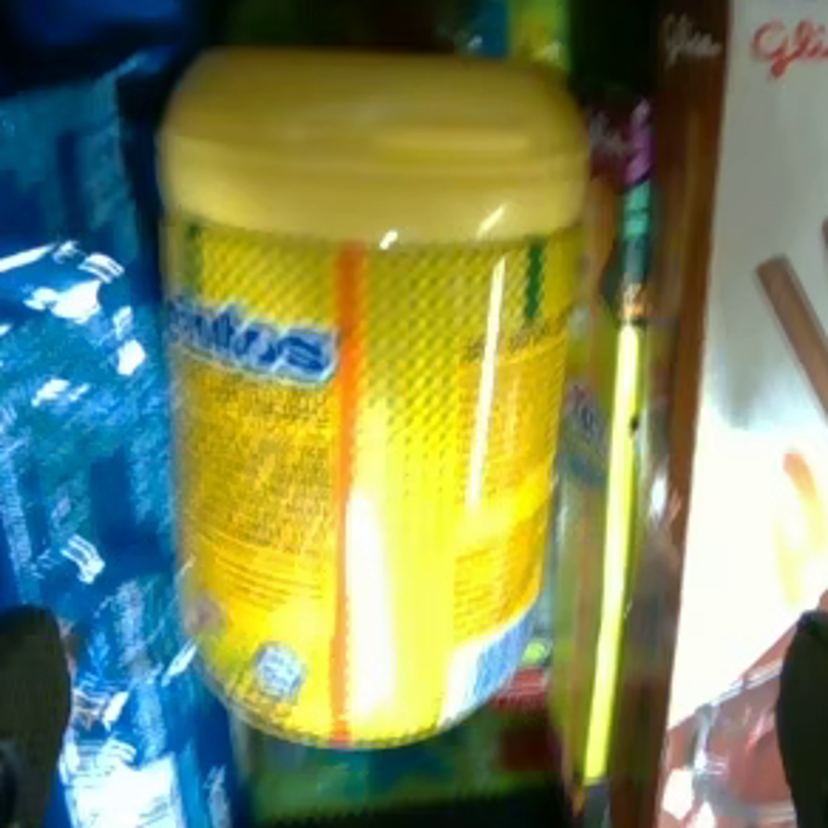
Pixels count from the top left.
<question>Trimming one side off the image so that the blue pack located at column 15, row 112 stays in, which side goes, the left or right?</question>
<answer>Right</answer>
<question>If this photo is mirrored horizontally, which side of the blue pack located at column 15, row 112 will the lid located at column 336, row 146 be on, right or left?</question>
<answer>Left</answer>
